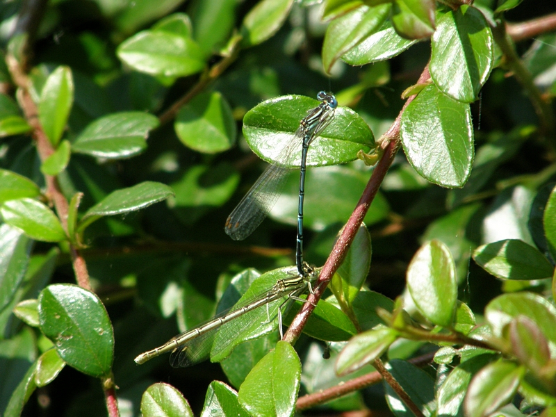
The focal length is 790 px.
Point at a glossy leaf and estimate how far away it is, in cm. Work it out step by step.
Position in the image: (286, 123)
Opposite edges: (243, 123), (374, 141)
Size in pixels = sqrt((374 - 243)^2 + (141 - 123)^2) = 132 px
Actual size: about 2.4 cm
Depth = focal length * actual size / size in pixels = 790 * 2.4 / 132 = 14.4 cm
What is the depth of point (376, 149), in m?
0.138
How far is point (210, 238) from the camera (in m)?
0.213
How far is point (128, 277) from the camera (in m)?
0.207
